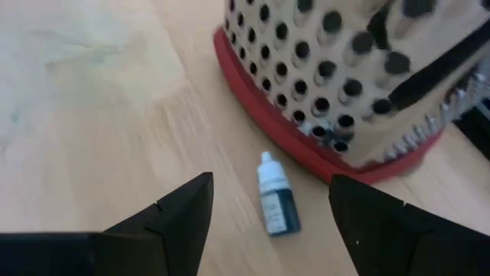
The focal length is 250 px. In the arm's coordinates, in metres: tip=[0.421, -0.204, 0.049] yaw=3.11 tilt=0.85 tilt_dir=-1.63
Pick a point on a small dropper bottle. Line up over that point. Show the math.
Small dropper bottle: at (283, 225)
Going straight down, the gripper lands at: (264, 197)
Error right in the image: about 0.009 m
Error up in the image: about -0.015 m
Image right, in the arm's axes = (cos(yaw), sin(yaw)) = (cos(3.11), sin(3.11)) = (-1.000, 0.032)
Image up, in the arm's axes = (-sin(yaw), cos(yaw)) = (-0.032, -1.000)
Move = error right * image right + error up * image up = 0.009 * (-1.000, 0.032) + (-0.015) * (-0.032, -1.000) = (-0.009, 0.015) m
Target = tip + move = (0.421, -0.204) + (-0.009, 0.015) = (0.412, -0.189) m
Length of the move = sqrt((-0.009)^2 + 0.015^2) = 0.017 m
Already lined up (within 0.02 m)? 0.017 < 0.02, so yes
